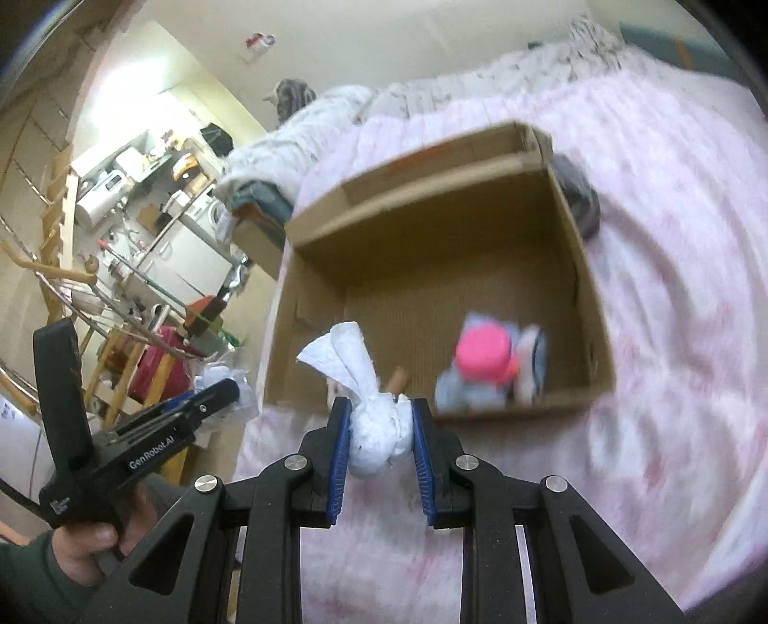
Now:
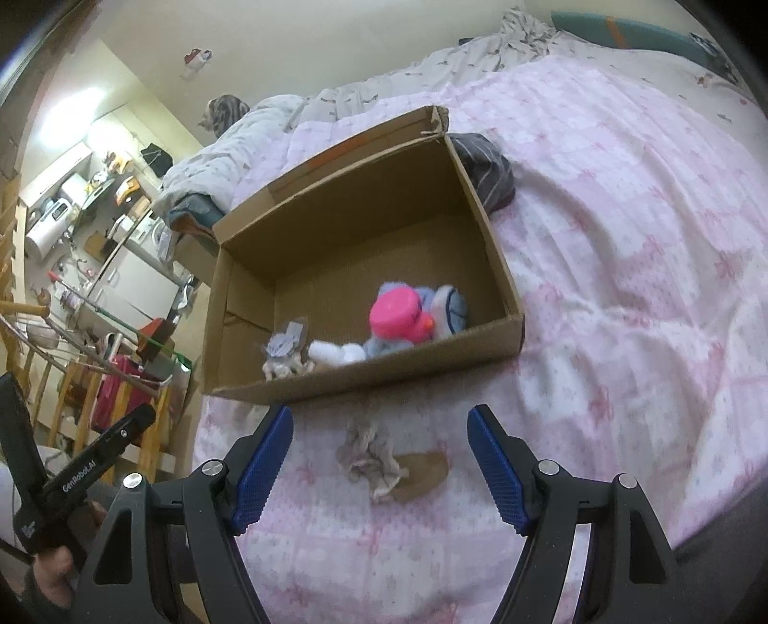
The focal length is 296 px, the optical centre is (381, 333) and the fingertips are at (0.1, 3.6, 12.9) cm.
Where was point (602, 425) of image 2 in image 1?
[653, 489]
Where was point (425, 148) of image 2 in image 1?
[525, 176]
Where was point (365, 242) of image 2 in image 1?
[447, 261]
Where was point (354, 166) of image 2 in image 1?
[445, 184]
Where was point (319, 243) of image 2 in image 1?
[399, 257]
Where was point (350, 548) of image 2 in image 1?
[398, 572]
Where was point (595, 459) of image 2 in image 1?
[640, 520]
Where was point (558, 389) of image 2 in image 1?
[623, 450]
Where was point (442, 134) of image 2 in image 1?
[544, 165]
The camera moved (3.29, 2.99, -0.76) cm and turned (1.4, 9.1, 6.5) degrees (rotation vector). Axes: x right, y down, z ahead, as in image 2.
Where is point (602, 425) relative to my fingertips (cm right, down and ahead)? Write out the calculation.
In image 1: (653, 489)
Lens distortion: too large to triangulate
Estimated depth ~ 15.1 cm
Right of the camera ~ 14.8 cm
Down from the camera ~ 6.2 cm
Offset = (right, down, depth) - fingertips = (14.8, 6.2, 15.1) - (0.1, 3.6, 12.9) = (14.7, 2.6, 2.2) cm
Between the fingers? no
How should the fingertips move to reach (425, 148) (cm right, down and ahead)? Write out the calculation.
In image 1: (525, 176)
Lens distortion: large, but it has little effect on this depth
Corrected for the turn = (525, 176) rotated by (-1.4, -9.1, -6.5) degrees = (453, 182)
Disparity in y = 182 - 148 = 34 px
Pixels from centre = 182 - 333 = -151 px
Depth = (focal length * move down - pixels from centre * move ahead) / disparity = (296 * 2.99 - (-151) * (-0.76)) / 34 = (885.04 - 114.76) / 34 = 770.28 / 34 = 22.7 cm
Right of the camera ~ 3.9 cm
Down from the camera ~ -16.7 cm
Offset = (right, down, depth) - fingertips = (3.9, -16.7, 22.7) - (0.1, 3.6, 12.9) = (3.8, -20.3, 9.8) cm
Between the fingers? no
